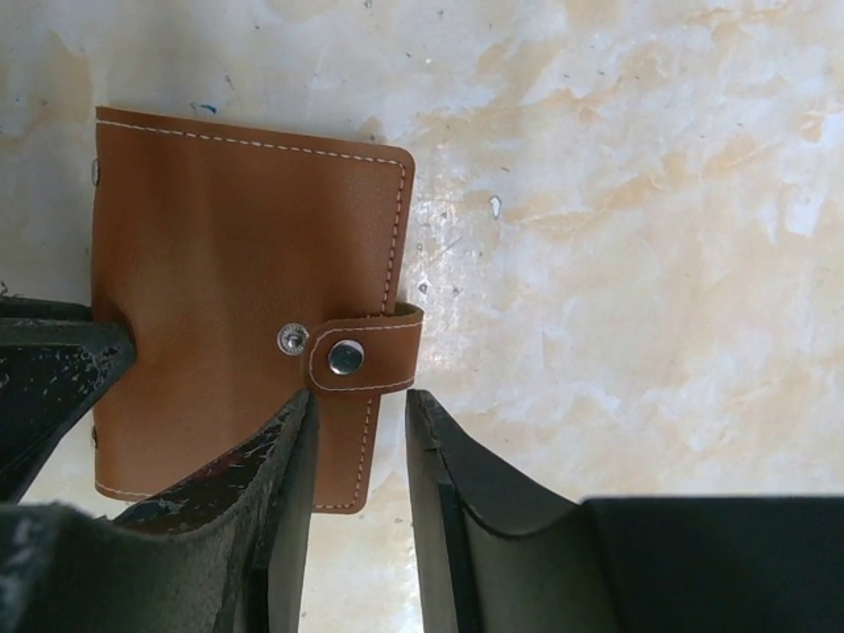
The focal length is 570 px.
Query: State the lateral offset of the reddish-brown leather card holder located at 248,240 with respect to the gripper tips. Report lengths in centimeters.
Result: 3.0 centimeters left.
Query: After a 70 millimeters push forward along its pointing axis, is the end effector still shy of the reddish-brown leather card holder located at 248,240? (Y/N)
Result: N.
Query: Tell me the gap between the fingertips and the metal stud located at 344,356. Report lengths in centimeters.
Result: About 1.3 centimeters.
